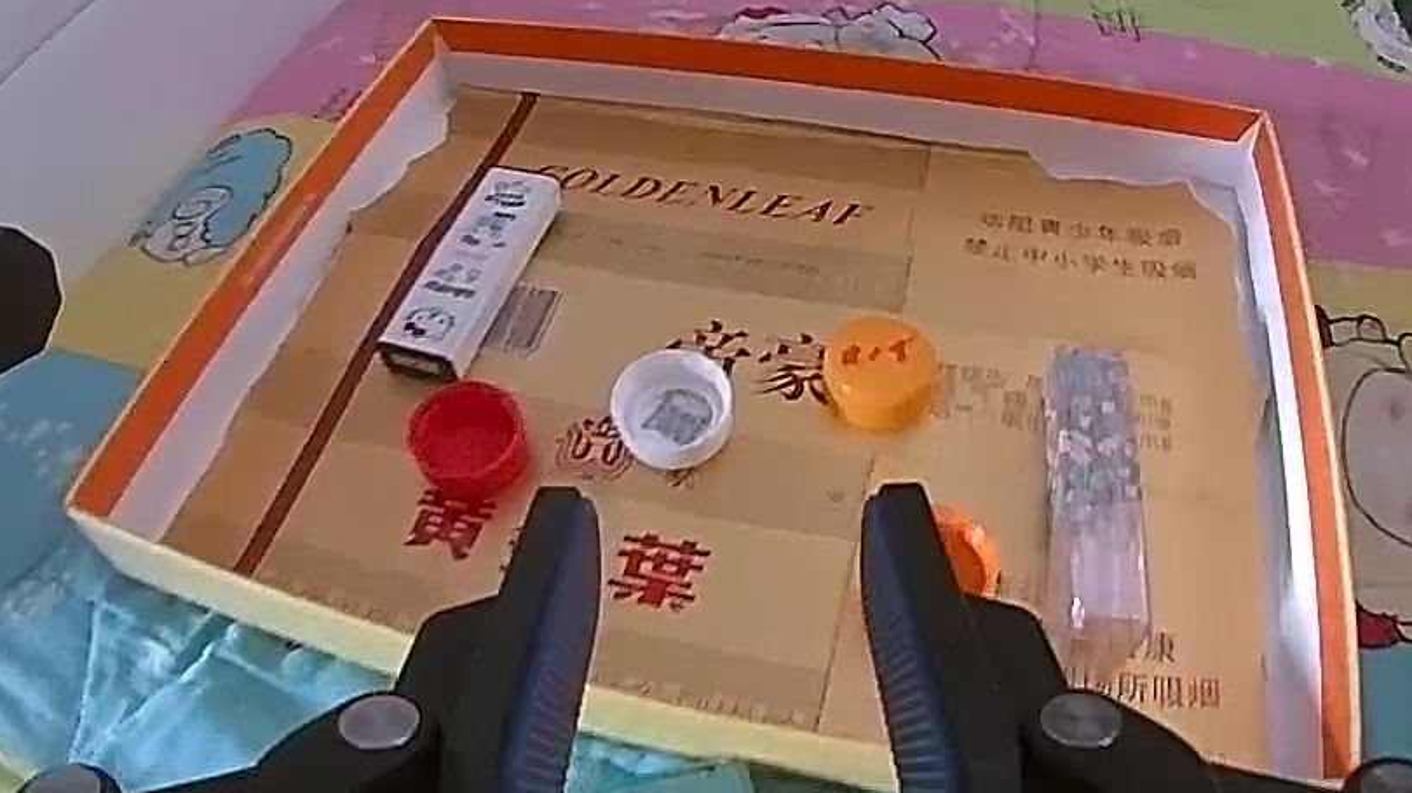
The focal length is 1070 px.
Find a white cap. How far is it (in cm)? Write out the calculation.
Location: (673, 410)
Opposite edges: (671, 347), (671, 473)
Span in pixels = 473 - 347 = 126 px
Actual span ≈ 3.4 cm
Depth = focal length · actual span / span in pixels = 1070 · 3.4 / 126 = 28.9 cm
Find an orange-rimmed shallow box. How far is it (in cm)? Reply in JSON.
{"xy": [276, 236], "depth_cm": 31.0}
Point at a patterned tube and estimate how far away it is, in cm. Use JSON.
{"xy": [1095, 471], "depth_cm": 24.3}
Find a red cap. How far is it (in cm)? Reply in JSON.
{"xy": [473, 431], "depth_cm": 27.6}
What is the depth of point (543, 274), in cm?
32.5
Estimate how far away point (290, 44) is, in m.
0.46
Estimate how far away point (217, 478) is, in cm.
27.2
